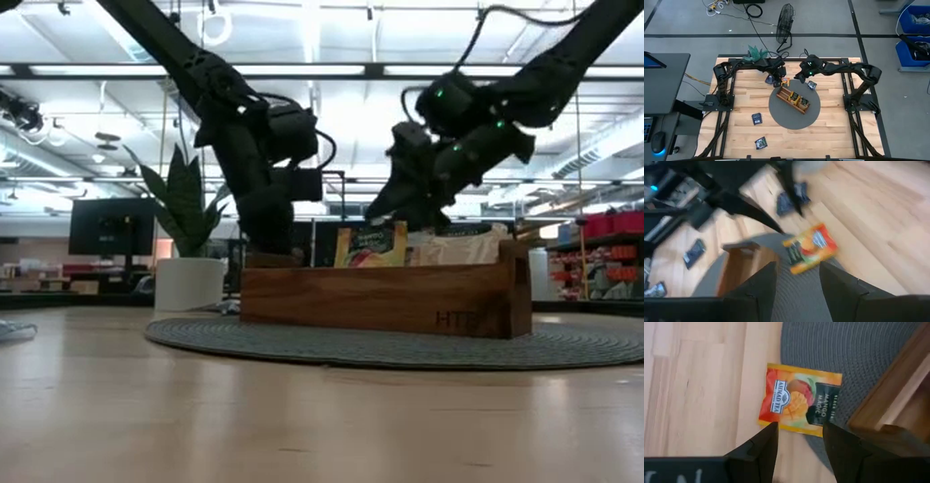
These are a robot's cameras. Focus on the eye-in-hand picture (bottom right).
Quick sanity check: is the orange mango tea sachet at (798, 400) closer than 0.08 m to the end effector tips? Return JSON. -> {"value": true}
